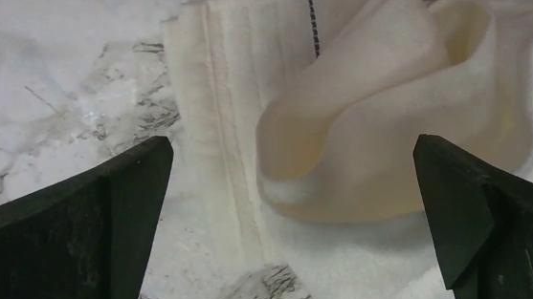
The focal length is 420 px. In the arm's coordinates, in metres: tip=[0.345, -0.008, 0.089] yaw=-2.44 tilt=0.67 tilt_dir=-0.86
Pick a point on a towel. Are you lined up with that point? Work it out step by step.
Towel: at (328, 67)
Going straight down, the gripper lands at: (297, 117)
Gap right in the image ≈ 0.014 m
Gap up in the image ≈ 0.021 m
Image right, in the arm's axes = (cos(yaw), sin(yaw)) = (cos(-2.44), sin(-2.44)) = (-0.764, -0.645)
Image up, in the arm's axes = (-sin(yaw), cos(yaw)) = (0.645, -0.764)
Move = gap right * image right + gap up * image up = 0.014 * (-0.764, -0.645) + 0.021 * (0.645, -0.764) = (0.003, -0.025) m
New position = tip + move = (0.345, -0.008) + (0.003, -0.025) = (0.348, -0.033) m
Length of the move = sqrt(0.003^2 + (-0.025)^2) = 0.025 m
Lined up (within 0.02 m)? 0.025 >= 0.02, so no
